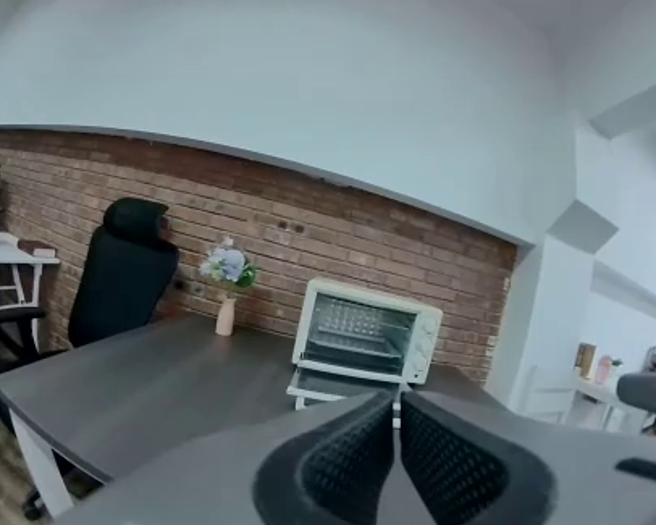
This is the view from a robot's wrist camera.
distance from camera to the spot at pixel x=335, y=67? [cm] A rough figure will do.
92 centimetres.
How far back from the lens is the spot at pixel x=479, y=201? [cm] A rough figure will do.
89 centimetres.
I want to know how far the spot at pixel x=404, y=218 is from the spot at pixel x=479, y=201. [cm] A rough figure will do.
34 centimetres.
What is the distance between the camera and the spot at pixel x=469, y=298? [cm] A rough figure will do.
102 centimetres.
What is the direct line distance between the spot at pixel x=469, y=298 and the spot at pixel x=425, y=236? [cm] A rough figure will do.
37 centimetres.
How far is the spot at pixel x=425, y=236 from me, looking through this camera? [cm] A rough figure will do.
103 centimetres.
Please tell me the depth of the spot at pixel x=383, y=244 as seen from the camera. [cm] A rough figure will do.
104 centimetres.
camera to the spot at pixel x=404, y=218 distance pls
[cm] A rough figure will do.
104 centimetres.
